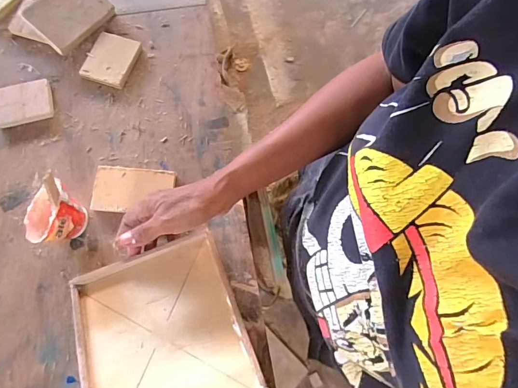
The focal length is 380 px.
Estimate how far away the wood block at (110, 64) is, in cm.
54.1
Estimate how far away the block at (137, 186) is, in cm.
47.3
